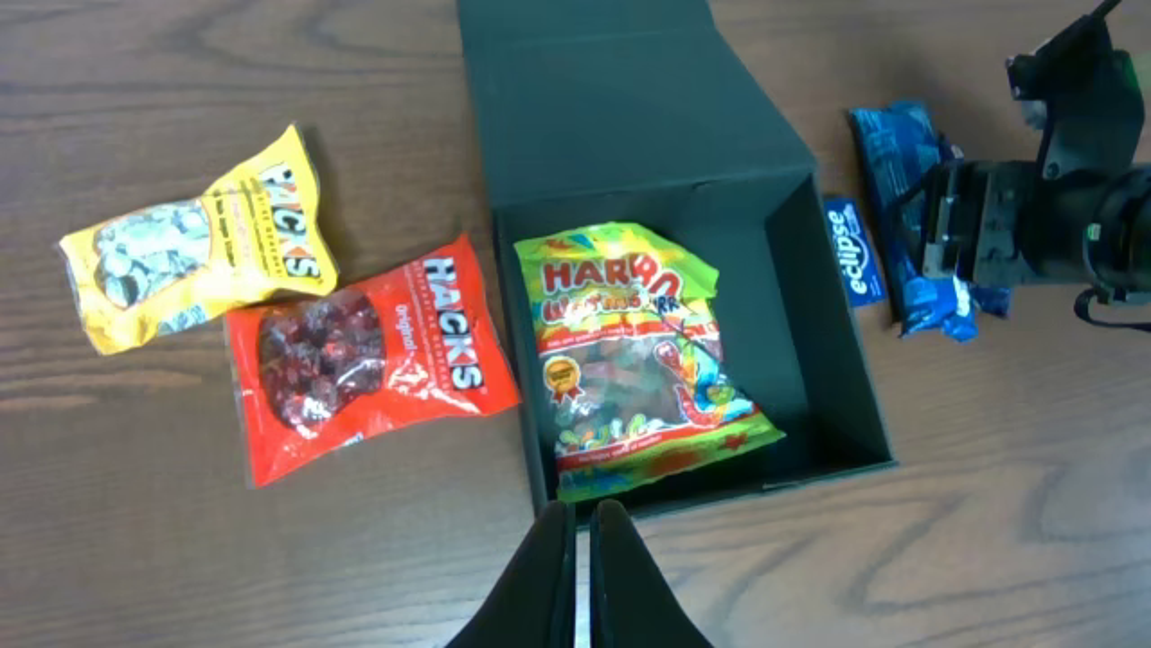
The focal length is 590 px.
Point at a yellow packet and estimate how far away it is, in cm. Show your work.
Pixel: (193, 258)
Edges: (70, 276), (316, 208)
Apparent size = √((316 - 70)² + (276 - 208)²) = 255 px
Actual size ≈ 15.3 cm
Distance from the camera = focal length · actual size / apparent size = 590 · 15.3 / 255 = 35.4 cm
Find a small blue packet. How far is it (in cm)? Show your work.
Pixel: (849, 234)
Edges: (838, 199), (869, 302)
Apparent size = √((869 - 838)² + (302 - 199)²) = 108 px
Actual size ≈ 7.7 cm
Distance from the camera = focal length · actual size / apparent size = 590 · 7.7 / 108 = 42.1 cm
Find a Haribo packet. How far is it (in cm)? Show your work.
Pixel: (653, 416)
Edges: (616, 223), (672, 473)
Apparent size = √((672 - 616)² + (473 - 223)²) = 256 px
Actual size ≈ 16.0 cm
Distance from the camera = focal length · actual size / apparent size = 590 · 16.0 / 256 = 36.9 cm
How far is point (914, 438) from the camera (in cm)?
40.6
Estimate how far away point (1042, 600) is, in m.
0.389
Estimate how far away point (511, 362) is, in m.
0.374
